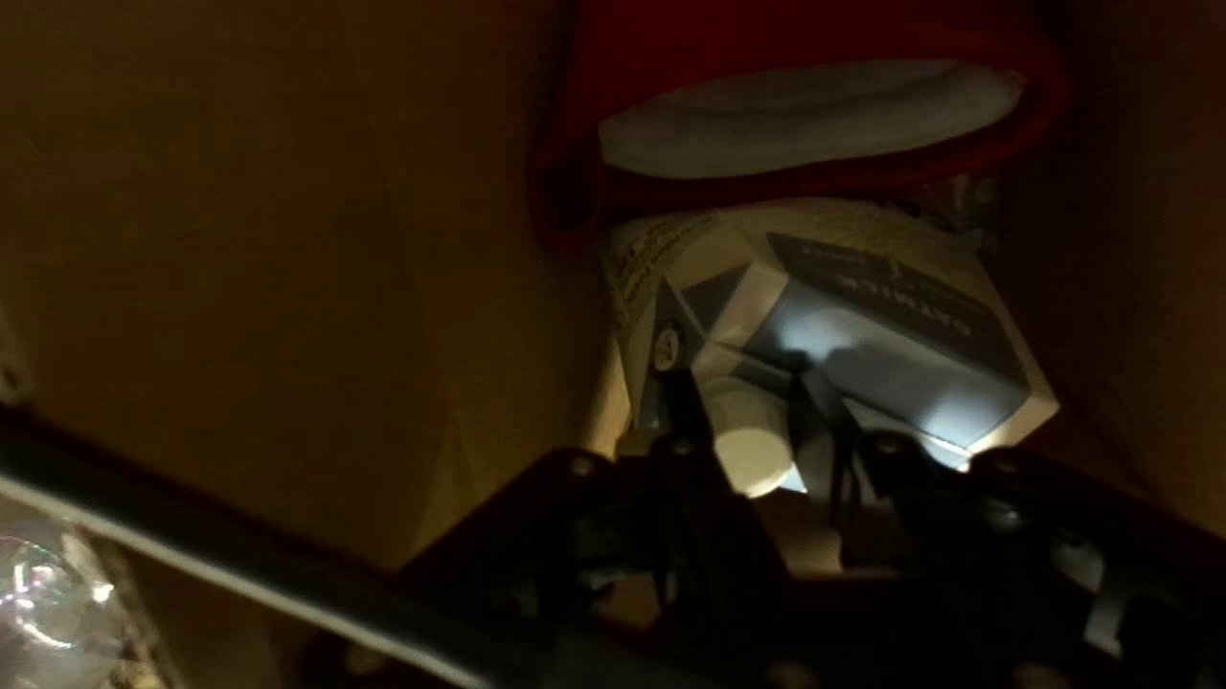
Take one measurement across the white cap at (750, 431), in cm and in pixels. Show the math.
True size ~ 2.9 cm
Edges: (738, 379), (766, 493)
Size in the image = sqrt((766 - 738)**2 + (493 - 379)**2) = 117 px
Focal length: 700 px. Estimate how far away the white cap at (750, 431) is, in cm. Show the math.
Depth = focal length * true size / size in the image = 700 * 2.9 / 117 = 17.4 cm
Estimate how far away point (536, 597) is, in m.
0.106
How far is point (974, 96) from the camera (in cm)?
21.6
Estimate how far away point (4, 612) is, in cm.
50.5
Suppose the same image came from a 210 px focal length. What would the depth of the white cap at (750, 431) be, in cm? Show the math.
Depth = focal length * true size / size in the image = 210 * 2.9 / 117 = 5.2 cm
